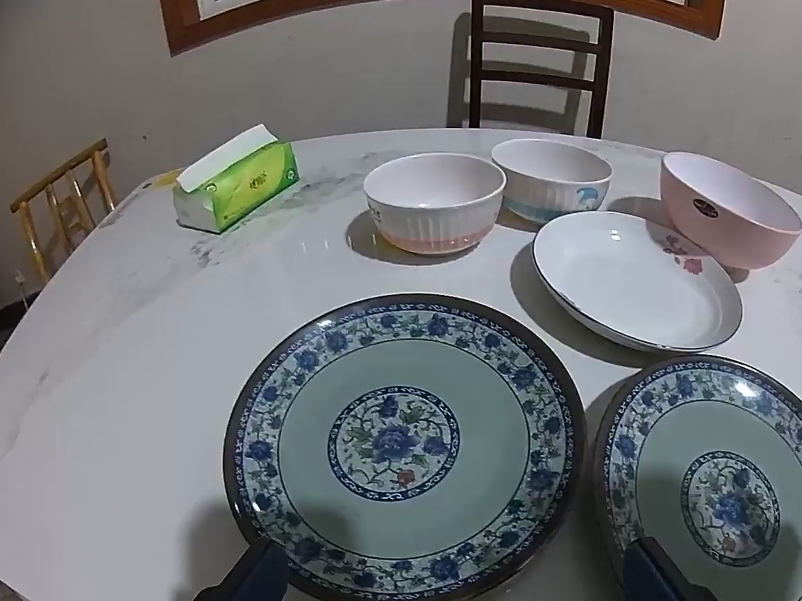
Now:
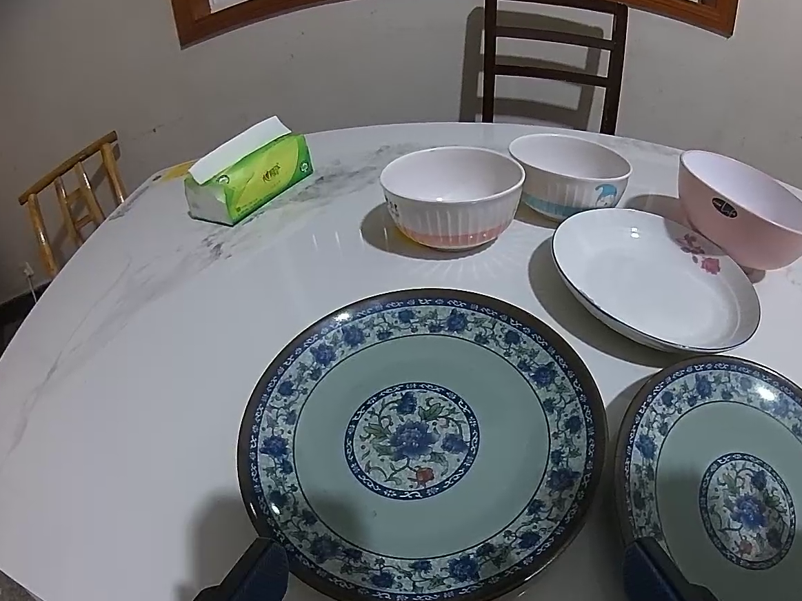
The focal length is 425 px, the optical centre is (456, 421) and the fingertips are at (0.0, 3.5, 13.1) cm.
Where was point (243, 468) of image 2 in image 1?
[229, 472]
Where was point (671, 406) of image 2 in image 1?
[651, 406]
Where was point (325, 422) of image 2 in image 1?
[309, 426]
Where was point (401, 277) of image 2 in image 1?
[384, 282]
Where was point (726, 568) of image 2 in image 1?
[710, 566]
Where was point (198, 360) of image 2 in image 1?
[186, 366]
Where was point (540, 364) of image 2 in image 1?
[519, 366]
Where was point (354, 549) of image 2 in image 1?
[337, 550]
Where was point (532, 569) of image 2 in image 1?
[512, 568]
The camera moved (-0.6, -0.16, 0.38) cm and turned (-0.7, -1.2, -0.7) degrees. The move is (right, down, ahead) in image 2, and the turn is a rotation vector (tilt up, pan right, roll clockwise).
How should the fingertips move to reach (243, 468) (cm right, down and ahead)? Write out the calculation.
Same point in image 1: (229, 472)
Lens distortion: too large to triangulate
Depth by eye ~ 20.3 cm
Right of the camera ~ -11.2 cm
Down from the camera ~ 2.5 cm
Offset = (right, down, depth) - fingertips = (-11.2, 2.5, 20.3) - (0.0, 3.5, 13.1) = (-11.2, -1.0, 7.2) cm
Between the fingers? no
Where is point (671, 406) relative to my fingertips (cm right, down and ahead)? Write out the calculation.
Same point in image 1: (651, 406)
Lens distortion: too large to triangulate
Depth by eye ~ 22.9 cm
Right of the camera ~ 12.7 cm
Down from the camera ~ -0.9 cm
Offset = (right, down, depth) - fingertips = (12.7, -0.9, 22.9) - (0.0, 3.5, 13.1) = (12.7, -4.4, 9.8) cm
Between the fingers? no
